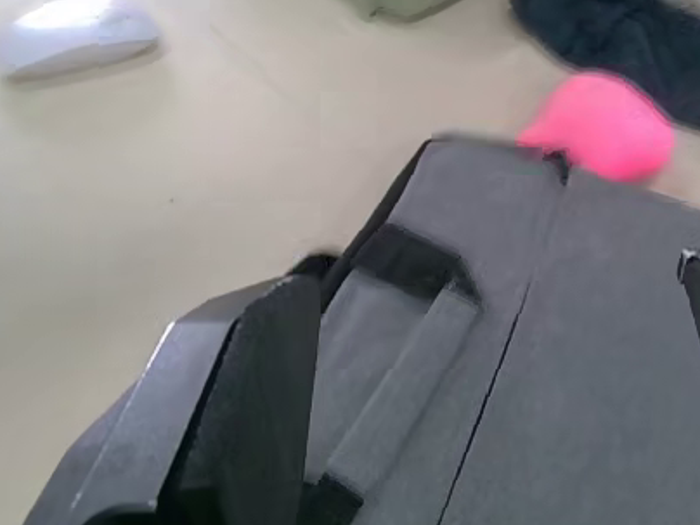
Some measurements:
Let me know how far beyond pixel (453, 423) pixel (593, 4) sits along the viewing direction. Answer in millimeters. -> 238
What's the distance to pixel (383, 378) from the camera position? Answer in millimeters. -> 281
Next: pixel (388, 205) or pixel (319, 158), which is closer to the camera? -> pixel (388, 205)
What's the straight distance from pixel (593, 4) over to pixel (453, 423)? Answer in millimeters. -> 388
